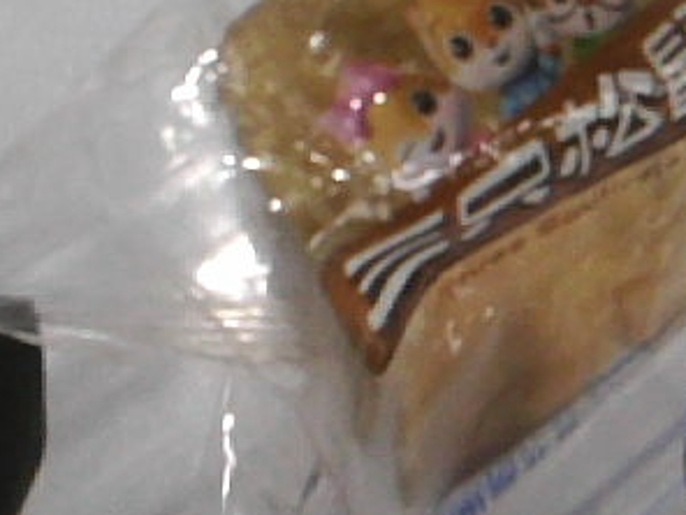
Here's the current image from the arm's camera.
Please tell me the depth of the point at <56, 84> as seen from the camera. 32.9 centimeters
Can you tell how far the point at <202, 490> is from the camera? 28.2 centimeters
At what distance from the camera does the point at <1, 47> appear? 33.5 centimeters
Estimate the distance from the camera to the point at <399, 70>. 13.1 centimeters
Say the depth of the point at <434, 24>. 13.4 centimeters
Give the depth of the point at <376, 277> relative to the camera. 12.7 centimeters
